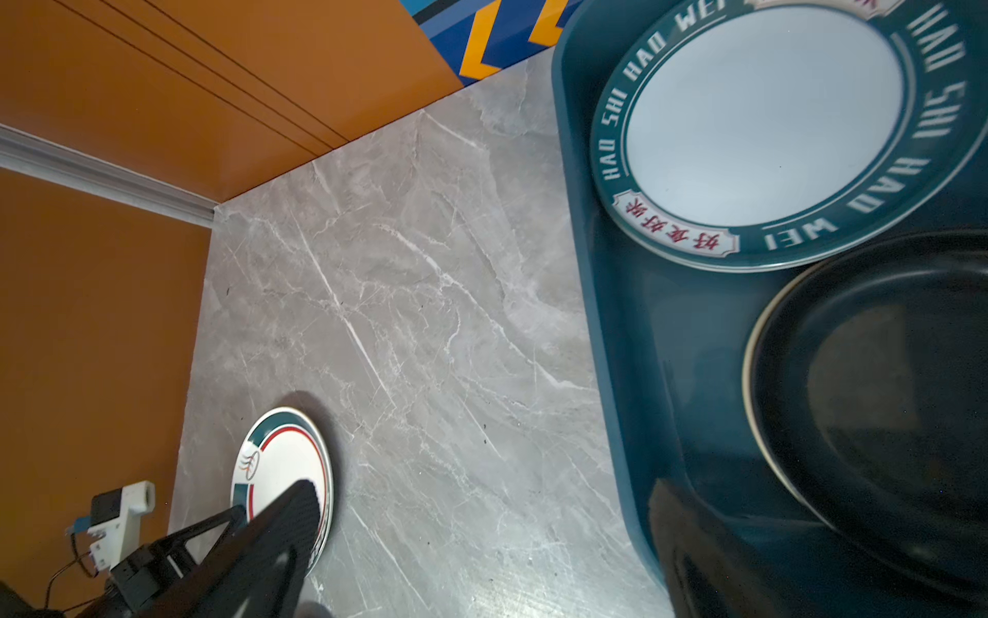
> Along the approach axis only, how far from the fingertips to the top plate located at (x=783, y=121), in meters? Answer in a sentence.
The approach depth from the fingertips to the top plate located at (x=783, y=121) is about 0.165 m.
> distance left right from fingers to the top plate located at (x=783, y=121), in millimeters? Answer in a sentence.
To be in line with the top plate located at (x=783, y=121), the fingertips should slide 175 mm to the right.
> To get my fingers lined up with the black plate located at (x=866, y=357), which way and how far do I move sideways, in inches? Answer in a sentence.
For the fingers to line up with the black plate located at (x=866, y=357), the hand should shift 7.5 in to the right.
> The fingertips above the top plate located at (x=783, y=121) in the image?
No.
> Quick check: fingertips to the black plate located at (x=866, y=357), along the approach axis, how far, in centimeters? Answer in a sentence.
Measured along the approach axis, the fingertips are short of the black plate located at (x=866, y=357) by 8.3 cm.
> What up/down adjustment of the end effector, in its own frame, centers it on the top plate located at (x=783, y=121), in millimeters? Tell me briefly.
It's 86 mm up in the gripper's frame.
